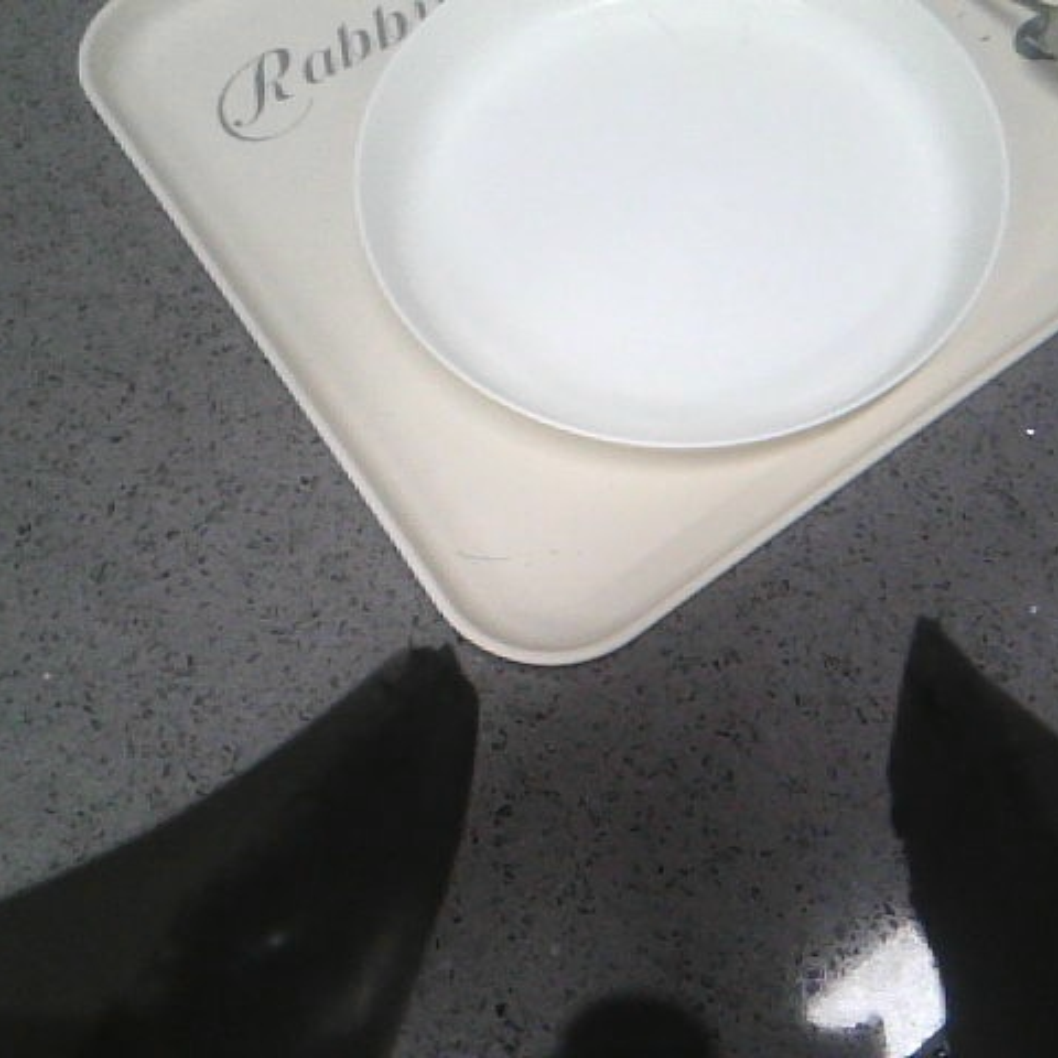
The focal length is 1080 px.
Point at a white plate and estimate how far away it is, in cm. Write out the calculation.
Position in the image: (671, 221)
Endpoints: (360, 223), (1003, 223)
Span in the image = 1003 - 360 = 643 px
Physical span ≈ 18.1 cm
Depth = focal length × physical span / span in the image = 1080 × 18.1 / 643 = 30.4 cm
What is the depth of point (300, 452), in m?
0.294
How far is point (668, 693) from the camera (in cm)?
26.7
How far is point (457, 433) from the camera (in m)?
0.295
